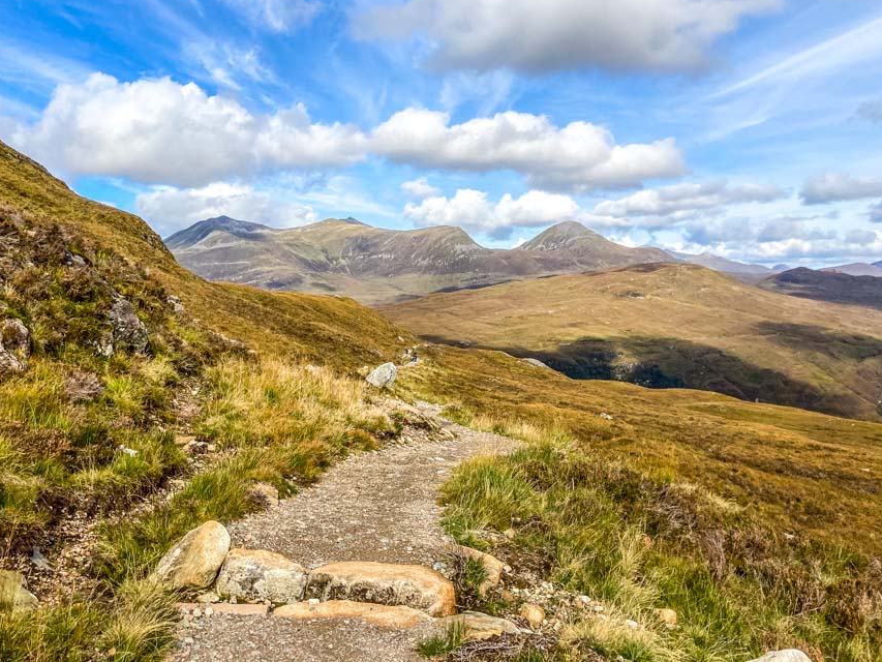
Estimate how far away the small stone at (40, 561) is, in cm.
550.0
